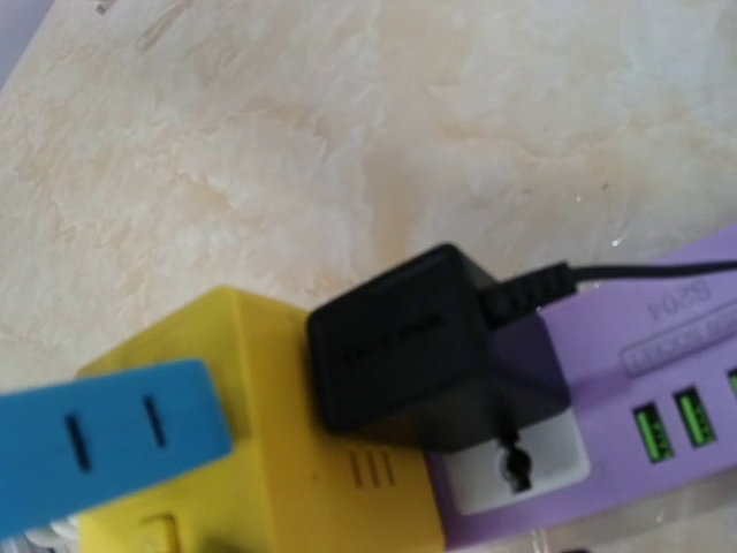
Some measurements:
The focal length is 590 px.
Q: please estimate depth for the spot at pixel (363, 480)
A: Around 11.2 centimeters
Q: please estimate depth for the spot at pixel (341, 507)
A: Around 10.3 centimeters
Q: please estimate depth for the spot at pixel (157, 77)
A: Around 34.6 centimeters
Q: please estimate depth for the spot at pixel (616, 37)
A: Around 18.2 centimeters
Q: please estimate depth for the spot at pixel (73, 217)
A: Around 34.9 centimeters
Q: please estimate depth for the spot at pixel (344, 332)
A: Around 10.8 centimeters
